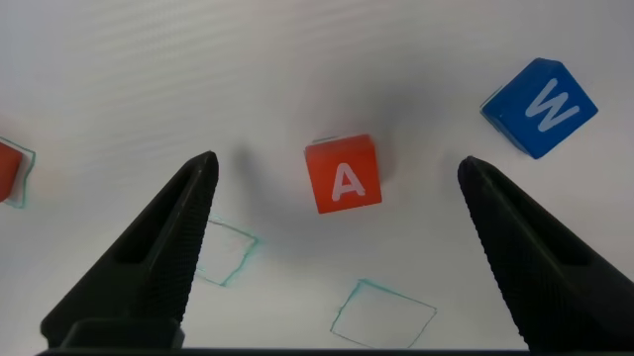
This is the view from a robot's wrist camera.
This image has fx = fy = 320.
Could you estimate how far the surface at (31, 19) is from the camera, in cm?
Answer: 12.2 cm
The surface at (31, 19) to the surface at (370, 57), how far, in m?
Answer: 0.133 m
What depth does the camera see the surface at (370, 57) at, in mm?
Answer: 131 mm
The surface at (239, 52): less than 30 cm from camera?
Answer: Yes
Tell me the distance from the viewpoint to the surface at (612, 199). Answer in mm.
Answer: 165 mm
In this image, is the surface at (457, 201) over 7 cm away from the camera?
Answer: Yes
